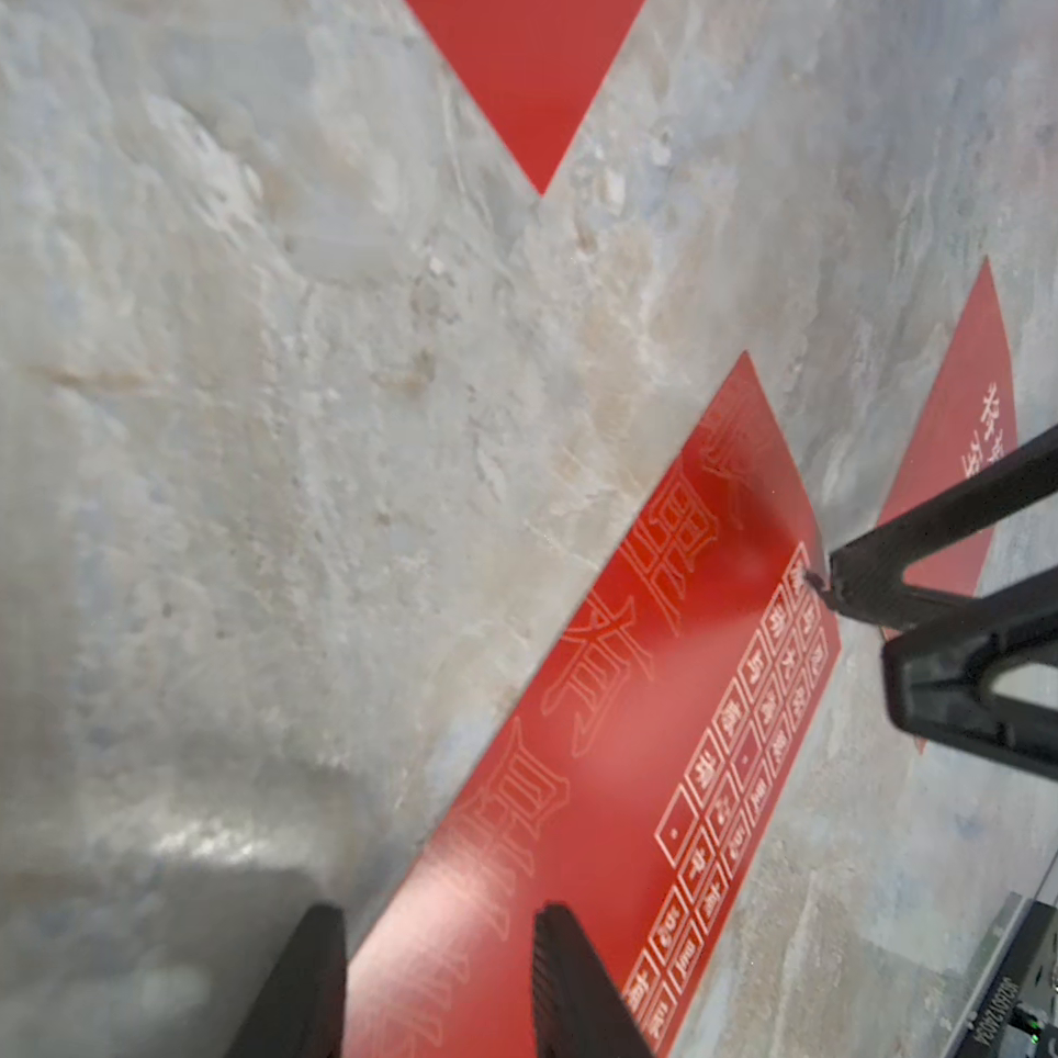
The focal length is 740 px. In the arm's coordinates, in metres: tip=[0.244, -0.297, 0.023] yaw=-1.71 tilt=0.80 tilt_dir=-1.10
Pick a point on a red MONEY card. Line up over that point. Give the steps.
Red MONEY card: pixel (612, 807)
Where the gripper would land: (388, 894)
Offset right in the picture ≈ 0.052 m
Offset up in the picture ≈ -0.002 m
Picture right, in the arm's axes = (cos(yaw), sin(yaw)) = (cos(-1.71), sin(-1.71)) = (-0.139, -0.990)
Picture up, in the arm's axes = (-sin(yaw), cos(yaw)) = (0.990, -0.139)
Move = offset right · picture right + offset up · picture up = 0.052 · (-0.139, -0.990) + (-0.002) · (0.990, -0.139) = (-0.009, -0.051) m
New position = tip + move = (0.244, -0.297) + (-0.009, -0.051) = (0.235, -0.348) m
Length of the move = √((-0.009)² + (-0.051)²) = 0.052 m
Lined up before the move (within 0.02 m)? 0.052 ≥ 0.02, so no
